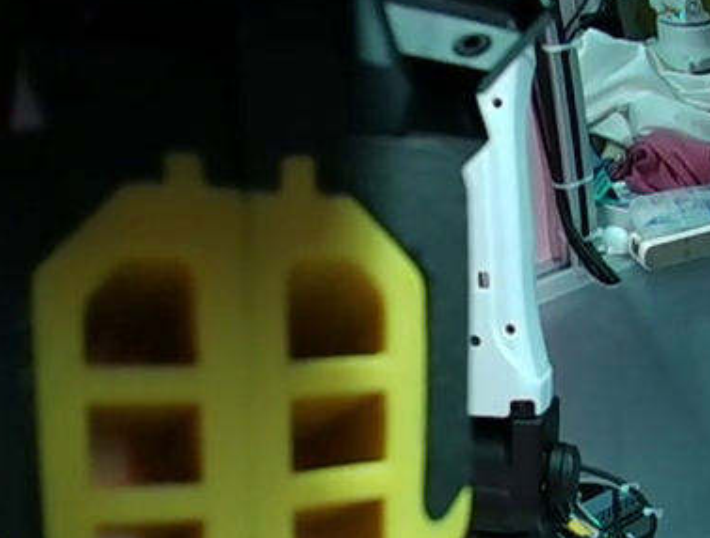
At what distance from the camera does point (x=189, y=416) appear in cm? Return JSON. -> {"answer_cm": 7.1}
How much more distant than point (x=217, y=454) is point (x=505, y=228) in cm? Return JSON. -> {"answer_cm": 30.1}
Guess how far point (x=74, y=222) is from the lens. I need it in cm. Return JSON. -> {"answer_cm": 6.7}
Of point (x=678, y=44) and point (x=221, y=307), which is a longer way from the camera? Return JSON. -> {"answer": "point (x=678, y=44)"}
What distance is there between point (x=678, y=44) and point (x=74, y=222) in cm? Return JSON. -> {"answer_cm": 124.5}
